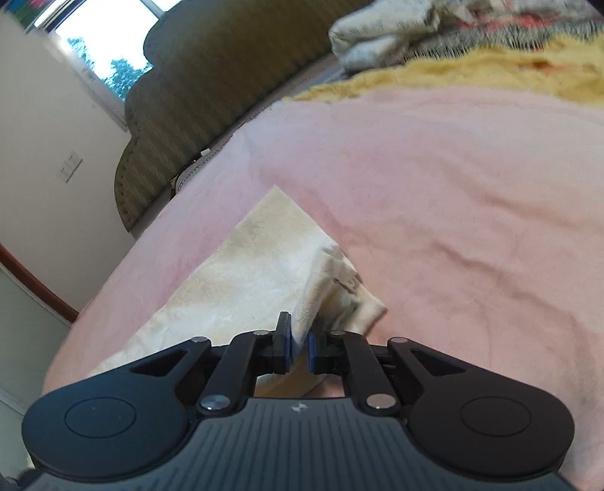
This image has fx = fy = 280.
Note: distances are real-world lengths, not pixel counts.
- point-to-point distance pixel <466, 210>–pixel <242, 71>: 158.6cm
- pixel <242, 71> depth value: 131.1cm
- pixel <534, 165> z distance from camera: 13.4cm
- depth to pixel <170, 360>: 7.8cm
